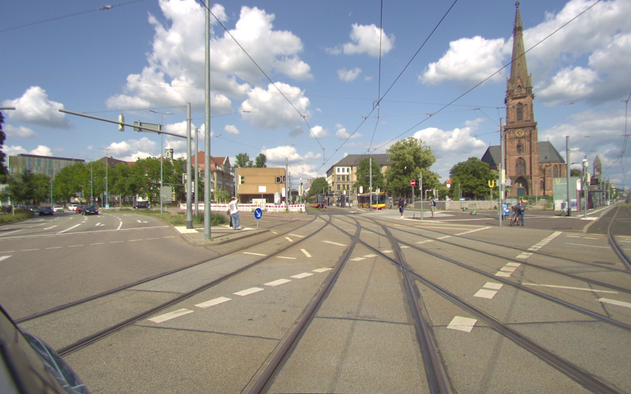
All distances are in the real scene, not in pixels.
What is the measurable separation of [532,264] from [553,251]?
9.55ft

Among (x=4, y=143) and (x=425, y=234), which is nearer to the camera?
(x=425, y=234)

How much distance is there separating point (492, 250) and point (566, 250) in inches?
87.3

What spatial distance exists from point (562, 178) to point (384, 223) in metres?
31.1

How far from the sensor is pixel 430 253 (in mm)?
9416

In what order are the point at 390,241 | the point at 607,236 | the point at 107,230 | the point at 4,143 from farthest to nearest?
the point at 4,143
the point at 107,230
the point at 607,236
the point at 390,241

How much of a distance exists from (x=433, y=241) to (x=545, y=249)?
356cm

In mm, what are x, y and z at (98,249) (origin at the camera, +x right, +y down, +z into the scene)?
(-7876, 1925, 12153)

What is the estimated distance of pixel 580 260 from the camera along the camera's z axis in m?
8.30

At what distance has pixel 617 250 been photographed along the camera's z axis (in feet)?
33.6

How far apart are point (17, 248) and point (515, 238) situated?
20.4m

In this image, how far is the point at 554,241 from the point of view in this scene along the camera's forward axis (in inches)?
486

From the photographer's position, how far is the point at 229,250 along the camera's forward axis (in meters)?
10.6

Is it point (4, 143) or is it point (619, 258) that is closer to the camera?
point (619, 258)

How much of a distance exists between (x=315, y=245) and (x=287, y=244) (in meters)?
1.11

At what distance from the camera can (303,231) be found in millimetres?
17812

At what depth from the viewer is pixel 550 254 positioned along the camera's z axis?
9.31m

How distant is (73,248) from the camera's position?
12.9 meters

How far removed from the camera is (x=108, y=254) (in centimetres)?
1065

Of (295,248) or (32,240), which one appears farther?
(32,240)

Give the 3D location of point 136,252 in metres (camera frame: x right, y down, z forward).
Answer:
(-5.70, 1.82, 10.74)

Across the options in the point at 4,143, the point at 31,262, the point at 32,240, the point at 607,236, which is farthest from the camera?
the point at 4,143

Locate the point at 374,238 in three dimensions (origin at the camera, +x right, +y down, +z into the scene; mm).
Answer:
(2675, 1748, 13714)
